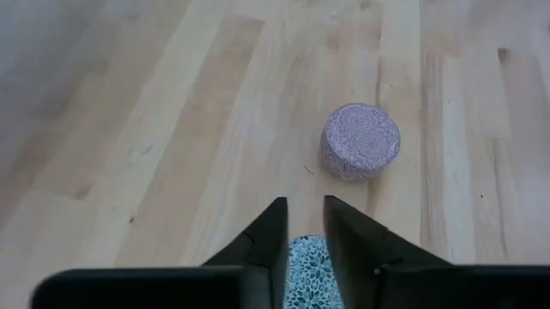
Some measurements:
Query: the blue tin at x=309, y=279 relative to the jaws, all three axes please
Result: 1.0 centimetres right, 7.8 centimetres down, 4.3 centimetres forward
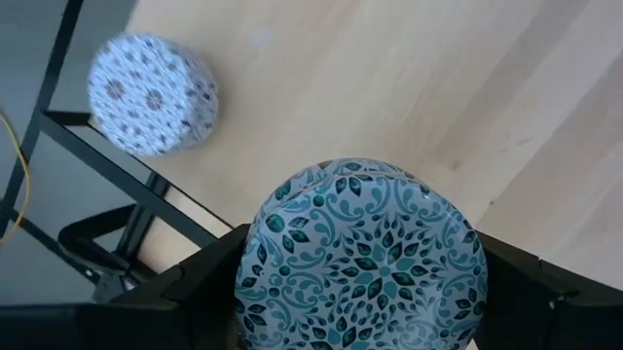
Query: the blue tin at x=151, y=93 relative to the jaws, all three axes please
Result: 9.0 centimetres left, 4.2 centimetres up, 6.1 centimetres forward
